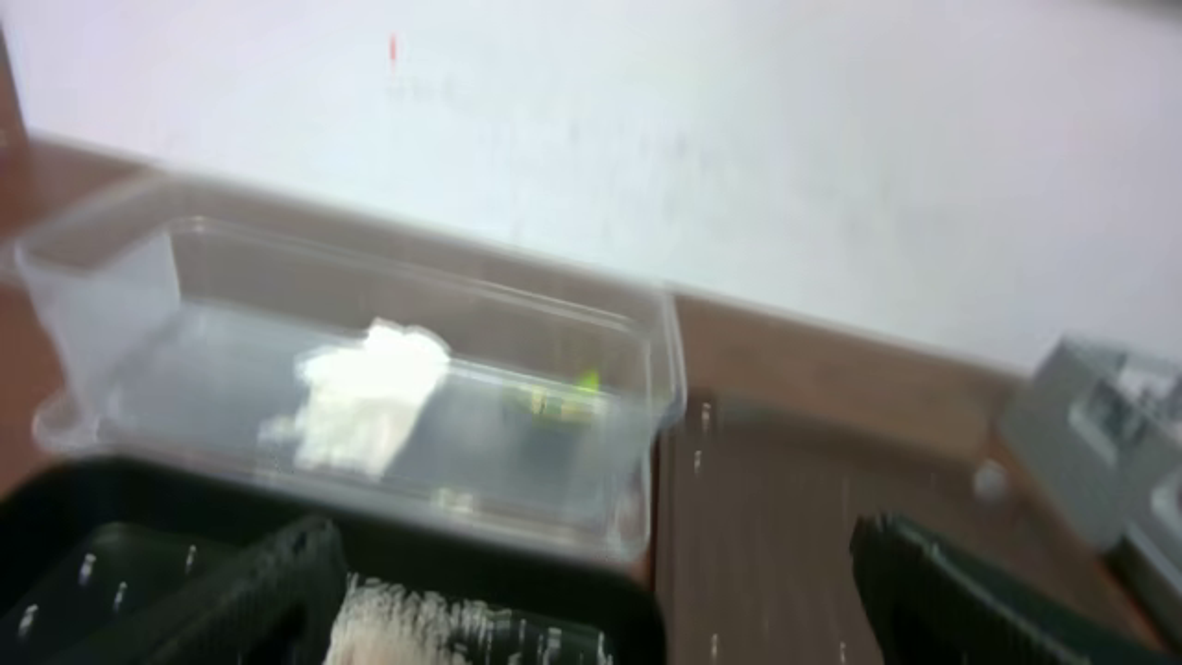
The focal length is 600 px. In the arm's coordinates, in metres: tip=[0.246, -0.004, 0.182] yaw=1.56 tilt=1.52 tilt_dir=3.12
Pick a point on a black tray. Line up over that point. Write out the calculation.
Black tray: pixel (93, 501)
Going straight down, the gripper lands: below the picture
Gap right in the picture ≈ -0.184 m
Gap up in the picture ≈ 0.126 m
Picture right, in the arm's axes = (cos(yaw), sin(yaw)) = (cos(1.56), sin(1.56)) = (0.011, 1.000)
Picture up, in the arm's axes = (-sin(yaw), cos(yaw)) = (-1.000, 0.011)
Move = gap right × picture right + gap up × picture up = -0.184 × (0.011, 1.000) + 0.126 × (-1.000, 0.011) = (-0.128, -0.183) m
Goal = tip + move = (0.246, -0.004) + (-0.128, -0.183) = (0.118, -0.187) m
Distance to move = √((-0.128)² + (-0.183)²) = 0.223 m
Lined up already (within 0.02 m)? 0.223 ≥ 0.02, so no
